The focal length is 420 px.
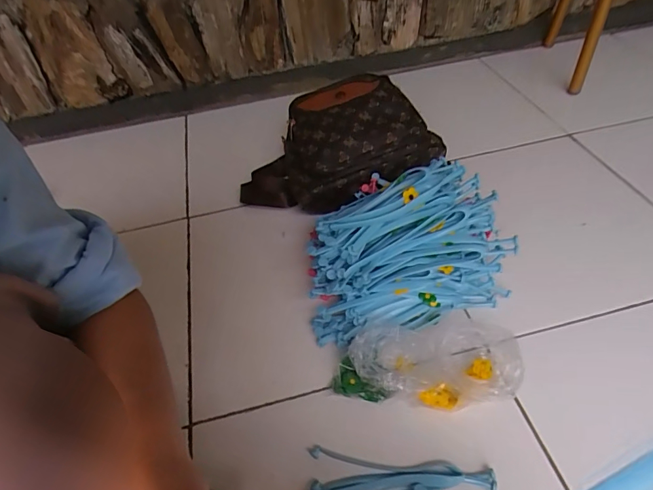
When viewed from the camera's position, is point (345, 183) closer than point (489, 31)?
Yes

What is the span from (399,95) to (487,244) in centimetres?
32.5

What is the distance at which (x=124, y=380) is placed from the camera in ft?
0.733

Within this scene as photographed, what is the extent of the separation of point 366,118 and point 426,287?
30.6 cm

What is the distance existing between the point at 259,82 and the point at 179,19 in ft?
0.675

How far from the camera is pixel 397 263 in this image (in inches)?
21.05

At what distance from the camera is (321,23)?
961 mm

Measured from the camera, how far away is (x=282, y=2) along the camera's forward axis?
2.998 ft

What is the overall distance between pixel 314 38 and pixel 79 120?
56.7 centimetres

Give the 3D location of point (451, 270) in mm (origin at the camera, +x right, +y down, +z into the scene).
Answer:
(160, 33, 529)

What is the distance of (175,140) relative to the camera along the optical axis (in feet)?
3.263

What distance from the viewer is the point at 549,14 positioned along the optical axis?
1.052 m

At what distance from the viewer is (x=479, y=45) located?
1081mm

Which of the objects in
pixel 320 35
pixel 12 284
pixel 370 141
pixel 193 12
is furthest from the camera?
pixel 320 35

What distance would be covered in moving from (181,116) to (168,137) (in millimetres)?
60

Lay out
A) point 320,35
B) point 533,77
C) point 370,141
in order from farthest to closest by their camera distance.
1. point 533,77
2. point 320,35
3. point 370,141

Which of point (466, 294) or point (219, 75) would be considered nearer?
point (466, 294)

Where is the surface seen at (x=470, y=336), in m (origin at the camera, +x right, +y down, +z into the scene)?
(0.176, 0.111, 0.507)

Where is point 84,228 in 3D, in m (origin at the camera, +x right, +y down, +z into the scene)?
(-0.166, -0.011, 0.285)

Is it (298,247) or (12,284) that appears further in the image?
(298,247)

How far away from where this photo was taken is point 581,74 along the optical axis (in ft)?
3.014

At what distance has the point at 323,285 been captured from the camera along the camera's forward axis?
0.548 m

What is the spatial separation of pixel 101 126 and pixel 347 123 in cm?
62.3
